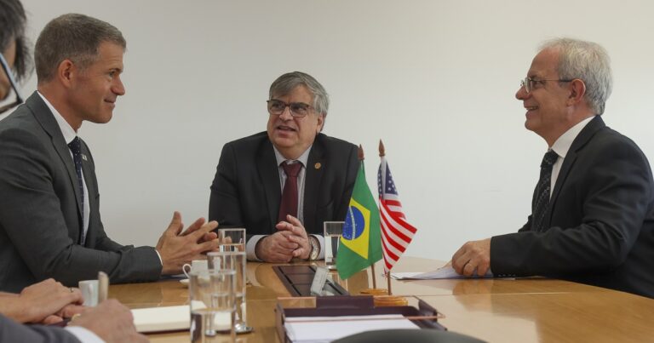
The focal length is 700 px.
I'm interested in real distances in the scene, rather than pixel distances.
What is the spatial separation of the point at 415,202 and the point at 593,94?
195 cm

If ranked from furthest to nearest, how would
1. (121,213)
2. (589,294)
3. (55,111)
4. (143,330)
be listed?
(121,213)
(55,111)
(589,294)
(143,330)

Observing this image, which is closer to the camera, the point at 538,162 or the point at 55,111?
the point at 55,111

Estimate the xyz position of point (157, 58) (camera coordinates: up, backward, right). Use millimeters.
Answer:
(735, -4559, -1102)

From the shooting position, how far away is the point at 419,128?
197 inches

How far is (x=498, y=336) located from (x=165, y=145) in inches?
131

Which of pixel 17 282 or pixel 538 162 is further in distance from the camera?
pixel 538 162

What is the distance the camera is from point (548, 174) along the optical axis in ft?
10.5

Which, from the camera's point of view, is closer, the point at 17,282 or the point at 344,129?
the point at 17,282

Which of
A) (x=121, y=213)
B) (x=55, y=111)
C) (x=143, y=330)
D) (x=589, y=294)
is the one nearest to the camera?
(x=143, y=330)

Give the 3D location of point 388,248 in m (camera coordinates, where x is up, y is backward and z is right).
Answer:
(-0.25, -2.27, 0.20)

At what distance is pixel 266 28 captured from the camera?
187 inches

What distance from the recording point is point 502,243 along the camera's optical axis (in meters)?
2.71

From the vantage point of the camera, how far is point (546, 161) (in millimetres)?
3236

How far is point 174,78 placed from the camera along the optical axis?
4.59 m

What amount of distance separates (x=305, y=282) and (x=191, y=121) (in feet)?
7.77

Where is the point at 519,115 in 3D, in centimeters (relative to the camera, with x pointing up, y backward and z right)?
(41, -514, 141)

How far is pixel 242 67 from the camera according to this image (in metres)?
4.69

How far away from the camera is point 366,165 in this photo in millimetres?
4910

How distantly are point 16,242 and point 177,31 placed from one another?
2454 millimetres

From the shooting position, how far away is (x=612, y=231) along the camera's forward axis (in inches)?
105

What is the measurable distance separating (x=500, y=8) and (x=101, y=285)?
4328 mm

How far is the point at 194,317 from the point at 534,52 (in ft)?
14.2
